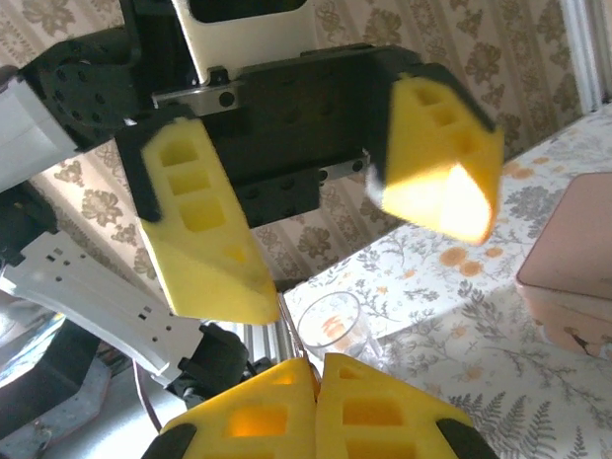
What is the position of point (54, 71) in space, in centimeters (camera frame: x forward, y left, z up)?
(21.4, 14.0, 8.8)

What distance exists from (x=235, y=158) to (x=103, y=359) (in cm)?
81.4

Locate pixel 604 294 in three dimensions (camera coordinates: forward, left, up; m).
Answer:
(0.300, -0.237, -0.052)

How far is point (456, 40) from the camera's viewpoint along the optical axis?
0.653m

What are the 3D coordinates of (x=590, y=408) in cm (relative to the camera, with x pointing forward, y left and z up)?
(32.0, -24.1, -15.1)

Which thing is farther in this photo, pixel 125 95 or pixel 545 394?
pixel 545 394

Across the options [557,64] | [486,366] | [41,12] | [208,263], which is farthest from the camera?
[557,64]

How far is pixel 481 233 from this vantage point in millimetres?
115

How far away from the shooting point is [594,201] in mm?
381

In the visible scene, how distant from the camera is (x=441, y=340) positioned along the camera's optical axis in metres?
0.451

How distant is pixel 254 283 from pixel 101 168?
65.3cm

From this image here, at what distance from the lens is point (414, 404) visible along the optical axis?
0.068 metres

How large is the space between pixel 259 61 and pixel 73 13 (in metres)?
0.576

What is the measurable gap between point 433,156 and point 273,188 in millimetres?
69

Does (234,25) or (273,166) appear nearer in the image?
(234,25)

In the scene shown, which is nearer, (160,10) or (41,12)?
(160,10)

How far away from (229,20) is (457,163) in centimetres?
8.9

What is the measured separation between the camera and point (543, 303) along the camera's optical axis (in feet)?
1.129

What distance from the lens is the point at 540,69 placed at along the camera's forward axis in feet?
2.283

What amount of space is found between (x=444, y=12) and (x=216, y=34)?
0.636m

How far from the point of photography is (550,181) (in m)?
0.574

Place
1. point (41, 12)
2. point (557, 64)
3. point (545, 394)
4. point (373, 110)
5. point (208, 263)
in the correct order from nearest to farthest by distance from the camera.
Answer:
point (208, 263), point (373, 110), point (545, 394), point (41, 12), point (557, 64)

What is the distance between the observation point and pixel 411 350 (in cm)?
46.2
